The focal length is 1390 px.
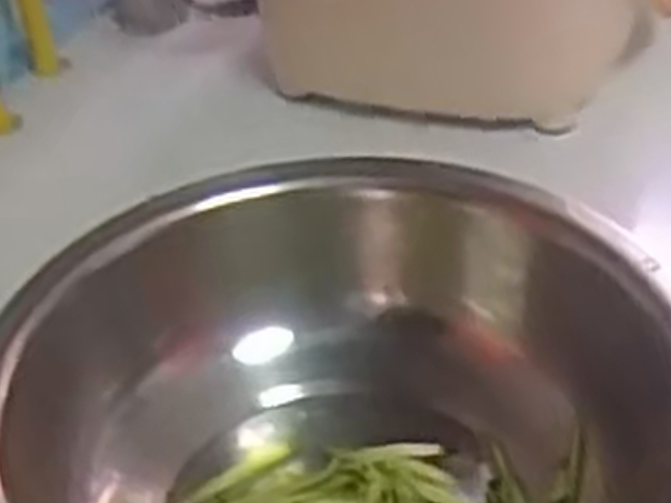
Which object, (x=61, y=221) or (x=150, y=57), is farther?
(x=150, y=57)

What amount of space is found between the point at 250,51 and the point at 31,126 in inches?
6.10

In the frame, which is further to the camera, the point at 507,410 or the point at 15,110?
the point at 15,110

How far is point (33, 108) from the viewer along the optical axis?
846 millimetres

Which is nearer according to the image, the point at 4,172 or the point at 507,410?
the point at 507,410

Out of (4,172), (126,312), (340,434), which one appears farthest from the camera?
(4,172)

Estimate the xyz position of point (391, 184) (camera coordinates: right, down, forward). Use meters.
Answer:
(0.024, -0.029, 0.628)

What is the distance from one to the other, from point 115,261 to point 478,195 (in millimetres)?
158

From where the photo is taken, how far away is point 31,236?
0.80 meters

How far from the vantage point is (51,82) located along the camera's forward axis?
864mm

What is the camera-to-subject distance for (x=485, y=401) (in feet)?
2.04

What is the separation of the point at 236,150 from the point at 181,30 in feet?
0.30

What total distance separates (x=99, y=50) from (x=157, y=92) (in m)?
0.05

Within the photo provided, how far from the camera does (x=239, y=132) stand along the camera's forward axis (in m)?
0.86

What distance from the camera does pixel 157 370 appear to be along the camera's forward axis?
0.57 meters

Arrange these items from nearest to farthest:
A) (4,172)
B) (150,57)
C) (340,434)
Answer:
1. (340,434)
2. (4,172)
3. (150,57)

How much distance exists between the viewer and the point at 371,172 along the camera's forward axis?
2.061ft

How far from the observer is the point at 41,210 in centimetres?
81.0

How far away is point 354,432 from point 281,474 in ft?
0.15

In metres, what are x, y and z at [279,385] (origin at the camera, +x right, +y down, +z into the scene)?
(-0.025, 0.061, 0.633)

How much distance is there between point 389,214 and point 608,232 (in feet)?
0.32

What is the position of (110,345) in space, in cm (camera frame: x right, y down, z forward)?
(-9.1, 3.8, 55.4)

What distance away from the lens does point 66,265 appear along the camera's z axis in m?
0.57
